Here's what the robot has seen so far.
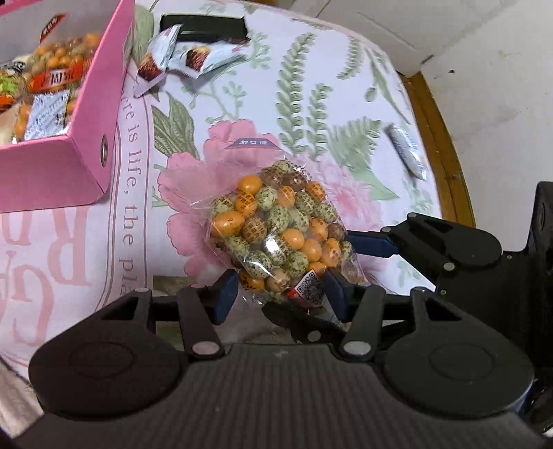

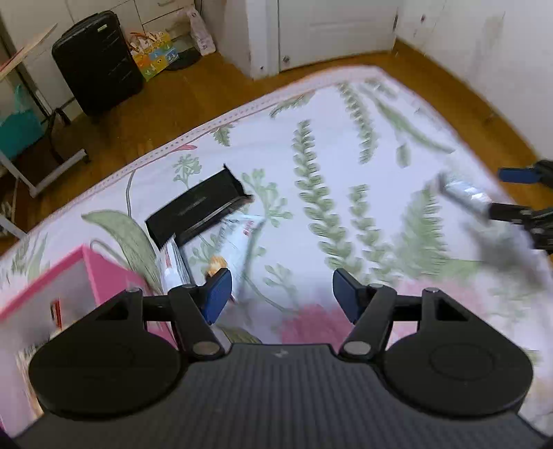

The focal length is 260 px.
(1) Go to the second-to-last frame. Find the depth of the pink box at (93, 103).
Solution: 12.1 centimeters
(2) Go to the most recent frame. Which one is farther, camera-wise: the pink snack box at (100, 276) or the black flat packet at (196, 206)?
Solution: the black flat packet
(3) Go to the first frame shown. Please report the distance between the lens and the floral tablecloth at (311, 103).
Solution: 30.9 centimeters
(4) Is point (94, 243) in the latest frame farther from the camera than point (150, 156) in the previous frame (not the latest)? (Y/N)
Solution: Y
